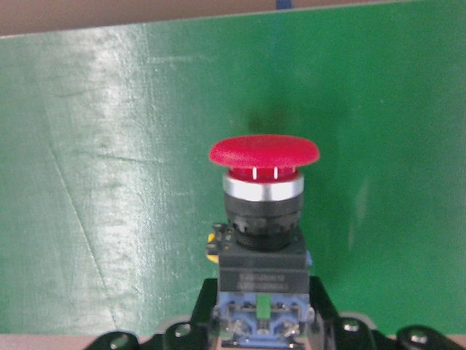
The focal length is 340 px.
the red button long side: 4cm.
